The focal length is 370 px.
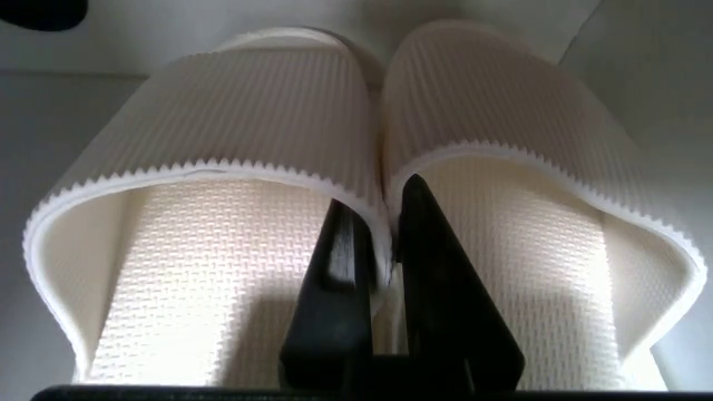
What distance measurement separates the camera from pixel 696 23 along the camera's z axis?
0.385 feet

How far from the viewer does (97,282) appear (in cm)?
10.4

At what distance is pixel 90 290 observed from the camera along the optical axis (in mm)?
102
